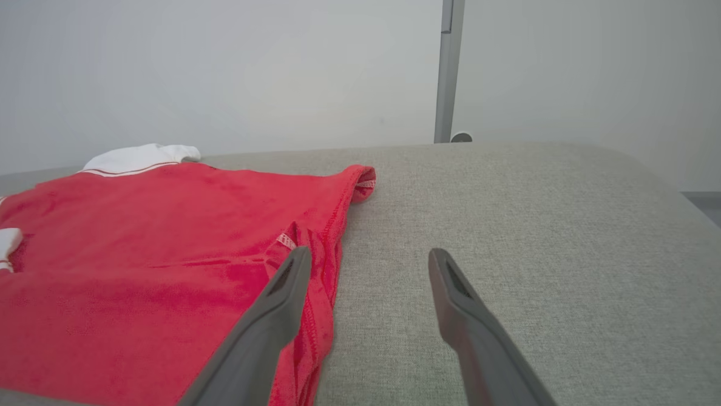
From where this photo was taken, how far away is the surface at (663, 79)? No need to be exact.
approx. 52 centimetres
Length of the straight line joining the surface at (362, 238) and the surface at (246, 192)? No need to be exact.
approx. 13 centimetres
Give a pixel on a grey post, and its distance along the optical axis in cm. If it isn't there, say "null".
(448, 65), 52 centimetres
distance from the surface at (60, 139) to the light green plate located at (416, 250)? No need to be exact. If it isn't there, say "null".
null
